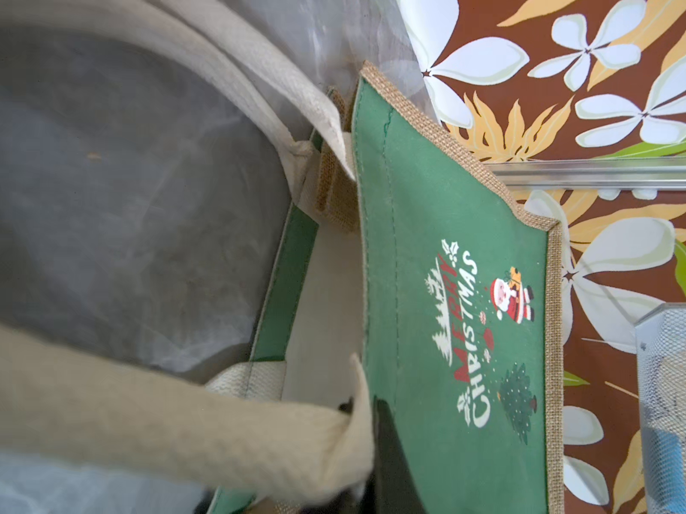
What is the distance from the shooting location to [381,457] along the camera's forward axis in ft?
0.235

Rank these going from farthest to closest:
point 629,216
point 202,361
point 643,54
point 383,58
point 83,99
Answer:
point 629,216, point 643,54, point 383,58, point 202,361, point 83,99

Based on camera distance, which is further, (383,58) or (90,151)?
(383,58)

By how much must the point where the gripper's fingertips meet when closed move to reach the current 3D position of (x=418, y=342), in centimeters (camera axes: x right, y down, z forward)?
(3.4, -1.1, 4.8)

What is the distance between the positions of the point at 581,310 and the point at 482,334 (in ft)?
1.114

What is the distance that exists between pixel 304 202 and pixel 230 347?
8.7cm

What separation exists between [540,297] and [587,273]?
253 millimetres

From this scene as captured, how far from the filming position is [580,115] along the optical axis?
1.196ft

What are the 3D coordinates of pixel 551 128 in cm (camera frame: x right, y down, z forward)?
(29.5, -16.9, 39.6)

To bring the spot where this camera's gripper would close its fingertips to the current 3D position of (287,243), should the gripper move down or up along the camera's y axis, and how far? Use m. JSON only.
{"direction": "up", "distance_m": 0.058}

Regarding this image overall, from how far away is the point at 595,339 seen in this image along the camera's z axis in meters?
0.394

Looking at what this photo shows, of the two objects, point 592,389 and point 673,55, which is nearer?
point 673,55

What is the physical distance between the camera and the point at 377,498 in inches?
2.43

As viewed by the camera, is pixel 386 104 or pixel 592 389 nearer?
pixel 386 104

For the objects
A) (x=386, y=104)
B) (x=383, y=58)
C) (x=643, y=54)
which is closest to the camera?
(x=386, y=104)

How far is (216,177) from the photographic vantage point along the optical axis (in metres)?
0.136

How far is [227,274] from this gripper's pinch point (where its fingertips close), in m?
0.090

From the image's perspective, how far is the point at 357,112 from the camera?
6.29 inches

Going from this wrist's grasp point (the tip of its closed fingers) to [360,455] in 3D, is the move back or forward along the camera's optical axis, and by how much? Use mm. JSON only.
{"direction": "back", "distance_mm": 27}

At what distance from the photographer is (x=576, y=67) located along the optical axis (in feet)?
1.005

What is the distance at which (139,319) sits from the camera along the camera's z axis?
117mm

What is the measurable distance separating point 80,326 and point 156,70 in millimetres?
91

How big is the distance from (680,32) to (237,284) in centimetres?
42.7

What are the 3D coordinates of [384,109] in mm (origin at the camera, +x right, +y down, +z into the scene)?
(26, -83, 173)

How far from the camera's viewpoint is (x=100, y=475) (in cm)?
11.2

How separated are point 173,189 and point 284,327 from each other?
0.294ft

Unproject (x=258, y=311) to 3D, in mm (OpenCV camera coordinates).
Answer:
(-47, 28, 164)
